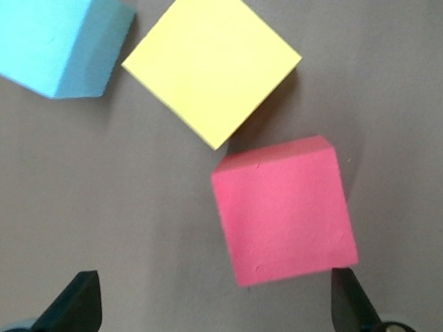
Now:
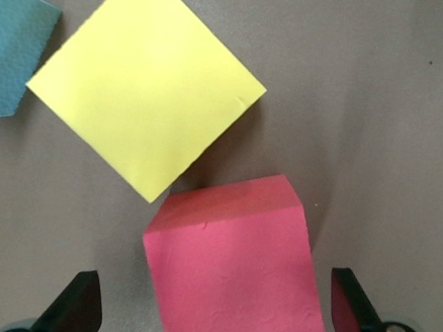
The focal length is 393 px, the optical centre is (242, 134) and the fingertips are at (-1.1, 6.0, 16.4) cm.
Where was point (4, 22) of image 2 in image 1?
[100, 21]
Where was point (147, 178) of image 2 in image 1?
[213, 128]
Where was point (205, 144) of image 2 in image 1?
[257, 101]
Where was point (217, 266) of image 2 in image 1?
[269, 197]
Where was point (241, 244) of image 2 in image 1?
[287, 180]
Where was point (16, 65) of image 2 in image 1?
[106, 55]
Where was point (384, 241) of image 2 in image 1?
[410, 190]
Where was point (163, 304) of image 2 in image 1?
[227, 228]
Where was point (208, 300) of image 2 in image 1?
[263, 225]
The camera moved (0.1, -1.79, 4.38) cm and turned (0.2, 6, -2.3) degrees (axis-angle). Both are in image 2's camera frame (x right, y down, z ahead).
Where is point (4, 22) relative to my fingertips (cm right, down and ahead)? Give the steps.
Match in image 1: (100, 21)
Lens distortion: small
Without the rotation = (100, 21) rotated by (-0.2, -6, 2.3) degrees = (57, 11)
Disparity in x = 57 - 4 = 53 px
Pixels from centre = 57 - 242 = -185 px
Depth = (focal length * move right - pixels from centre * move ahead) / disparity = (393 * 0.1 - (-185) * 4.38) / 53 = (39.3 - (-810.3)) / 53 = 849.6 / 53 = 16.0 cm
Right of the camera = (x - centre x) * depth / focal length = (4 - 242) * 16.0 / 393 = -9.7 cm
Down from the camera = (y - centre y) * depth / focal length = (22 - 134) * 16.0 / 393 = -4.6 cm
Offset = (right, down, depth) - fingertips = (-9.7, -4.6, 16.0) - (-1.1, 6.0, 16.4) = (-8.6, -10.6, -0.4) cm
Would closing now pinch that exact spot? no
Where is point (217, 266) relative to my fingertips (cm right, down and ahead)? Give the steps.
Match in image 1: (269, 197)
Lens distortion: small
Without the rotation = (269, 197) rotated by (-0.2, -6, 2.3) degrees = (225, 199)
Disparity in y = 199 - 266 = -67 px
Pixels from centre = 199 - 134 = 65 px
Depth = (focal length * move down - pixels from centre * move ahead) / disparity = (393 * (-1.79) - 65 * 4.38) / (-67) = (-703.47 - 284.7) / (-67) = -988.17 / (-67) = 14.7 cm
Right of the camera = (x - centre x) * depth / focal length = (217 - 242) * 14.7 / 393 = -0.9 cm
Down from the camera = (y - centre y) * depth / focal length = (266 - 134) * 14.7 / 393 = 4.9 cm
Offset = (right, down, depth) - fingertips = (-0.9, 4.9, 14.7) - (-1.1, 6.0, 16.4) = (0.2, -1.1, -1.7) cm
Would closing now pinch that exact spot? maybe
